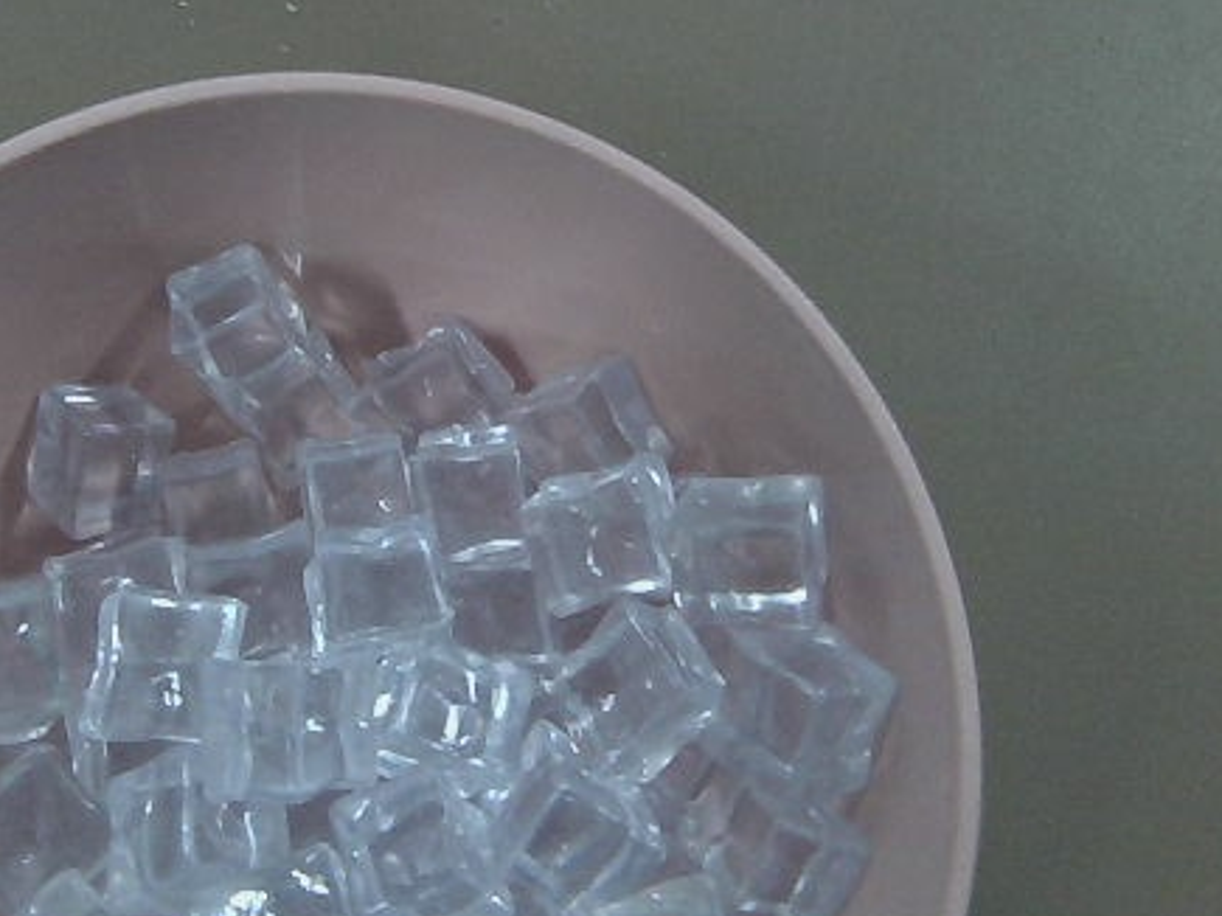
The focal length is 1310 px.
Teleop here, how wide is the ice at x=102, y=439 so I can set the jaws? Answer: 23 mm wide.
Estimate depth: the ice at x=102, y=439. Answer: The camera is 238 mm from the ice at x=102, y=439.
